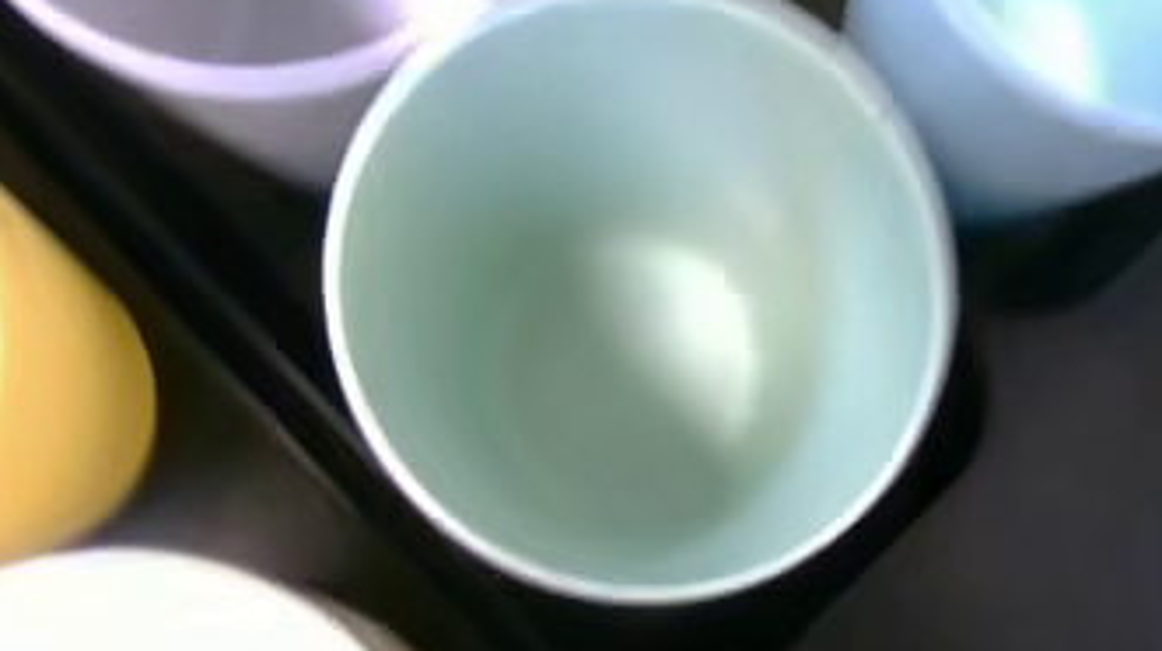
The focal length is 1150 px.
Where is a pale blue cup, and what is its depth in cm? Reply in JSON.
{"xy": [642, 281], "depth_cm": 20.9}
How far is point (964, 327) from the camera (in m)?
0.227
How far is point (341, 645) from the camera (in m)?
0.125
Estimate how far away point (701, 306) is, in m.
0.211
